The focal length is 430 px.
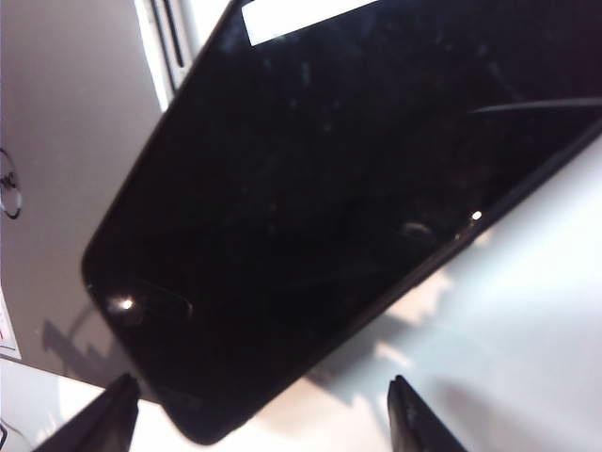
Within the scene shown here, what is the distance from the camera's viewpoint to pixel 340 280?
105mm

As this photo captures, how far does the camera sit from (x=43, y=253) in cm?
22.8

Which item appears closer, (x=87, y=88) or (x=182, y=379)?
(x=182, y=379)

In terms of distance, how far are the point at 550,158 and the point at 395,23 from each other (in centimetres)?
4.1

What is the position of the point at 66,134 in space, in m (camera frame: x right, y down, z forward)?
(-0.103, -0.039, 0.185)

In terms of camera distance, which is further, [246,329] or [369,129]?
[246,329]

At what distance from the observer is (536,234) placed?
9.5 centimetres

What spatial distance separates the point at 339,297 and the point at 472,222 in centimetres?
3.6

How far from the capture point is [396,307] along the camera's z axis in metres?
0.12

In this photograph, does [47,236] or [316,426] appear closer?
[316,426]

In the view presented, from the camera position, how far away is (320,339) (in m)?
0.11

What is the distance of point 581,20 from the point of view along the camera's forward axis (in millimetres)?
72

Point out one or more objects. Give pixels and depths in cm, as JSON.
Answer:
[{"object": "phone", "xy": [357, 188], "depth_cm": 9.9}]

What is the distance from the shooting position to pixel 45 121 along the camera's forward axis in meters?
0.20

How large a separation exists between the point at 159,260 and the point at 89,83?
0.08 meters

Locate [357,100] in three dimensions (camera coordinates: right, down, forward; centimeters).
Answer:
(1.1, -2.8, 9.5)

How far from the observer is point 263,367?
0.401ft
